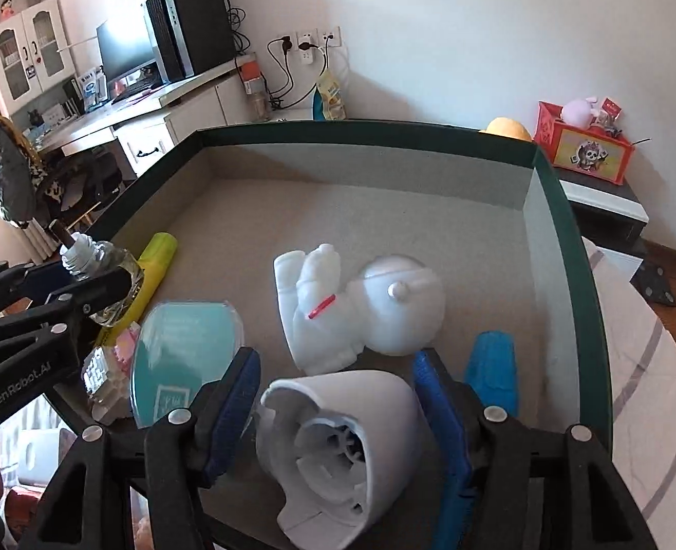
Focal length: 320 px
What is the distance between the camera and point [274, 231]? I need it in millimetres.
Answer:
roughly 215 millimetres
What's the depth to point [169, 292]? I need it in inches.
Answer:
roughly 7.4 inches
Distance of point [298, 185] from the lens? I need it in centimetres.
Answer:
roughly 24.9 centimetres
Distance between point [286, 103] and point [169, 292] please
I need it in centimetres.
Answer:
roughly 120.7 centimetres
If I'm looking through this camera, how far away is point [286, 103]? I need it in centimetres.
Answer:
roughly 115.5 centimetres
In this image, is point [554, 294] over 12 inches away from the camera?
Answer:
nope
